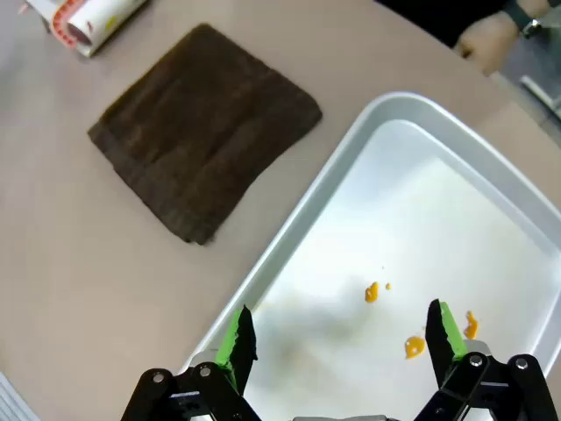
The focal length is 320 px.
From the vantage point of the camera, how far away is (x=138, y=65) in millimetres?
278

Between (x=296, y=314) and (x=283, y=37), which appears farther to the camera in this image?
(x=283, y=37)

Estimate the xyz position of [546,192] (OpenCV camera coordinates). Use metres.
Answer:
(0.286, -0.029, 0.250)

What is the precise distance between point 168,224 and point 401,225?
0.187 metres

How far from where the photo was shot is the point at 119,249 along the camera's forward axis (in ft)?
0.816

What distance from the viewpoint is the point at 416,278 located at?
0.789 ft

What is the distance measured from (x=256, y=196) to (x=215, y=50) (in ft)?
0.487

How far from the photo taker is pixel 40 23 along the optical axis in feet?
0.994

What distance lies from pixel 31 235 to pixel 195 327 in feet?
0.630

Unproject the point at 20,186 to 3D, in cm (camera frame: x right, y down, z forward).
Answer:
(-27.1, -3.6, 26.2)

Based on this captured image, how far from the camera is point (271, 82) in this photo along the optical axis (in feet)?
0.858

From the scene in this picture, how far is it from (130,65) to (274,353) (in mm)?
304

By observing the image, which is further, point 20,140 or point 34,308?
point 20,140

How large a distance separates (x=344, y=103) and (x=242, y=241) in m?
0.149

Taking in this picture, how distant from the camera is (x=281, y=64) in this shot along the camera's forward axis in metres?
0.274

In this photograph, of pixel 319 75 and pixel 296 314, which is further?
pixel 319 75

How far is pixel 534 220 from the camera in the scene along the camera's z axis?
0.802 feet

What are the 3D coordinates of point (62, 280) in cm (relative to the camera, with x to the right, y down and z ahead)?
(-19.6, 5.5, 24.6)

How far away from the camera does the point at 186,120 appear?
0.841ft

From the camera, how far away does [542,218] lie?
0.242 metres

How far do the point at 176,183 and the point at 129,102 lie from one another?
0.100 metres
